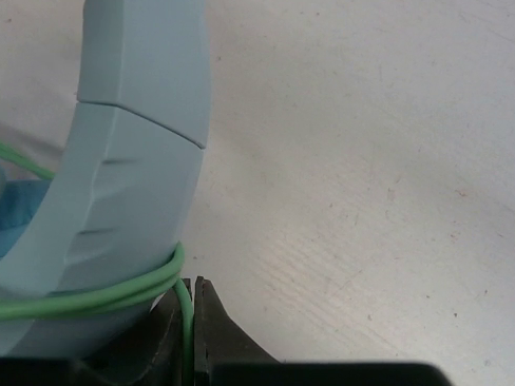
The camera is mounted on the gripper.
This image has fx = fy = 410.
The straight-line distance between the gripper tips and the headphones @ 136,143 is 7.1 cm.
